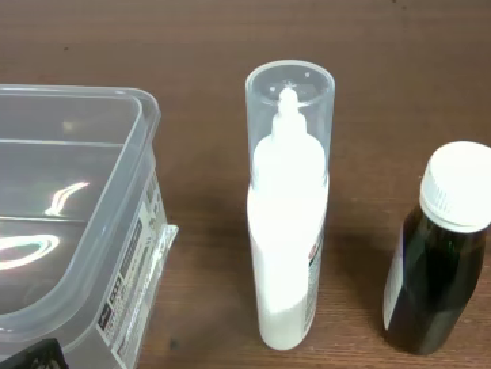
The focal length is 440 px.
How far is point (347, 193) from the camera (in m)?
0.306
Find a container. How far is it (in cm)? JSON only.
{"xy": [11, 235], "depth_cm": 28.6}
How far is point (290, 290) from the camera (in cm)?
18.8
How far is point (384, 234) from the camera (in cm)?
28.0
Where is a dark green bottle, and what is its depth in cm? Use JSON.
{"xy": [465, 187], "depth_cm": 15.4}
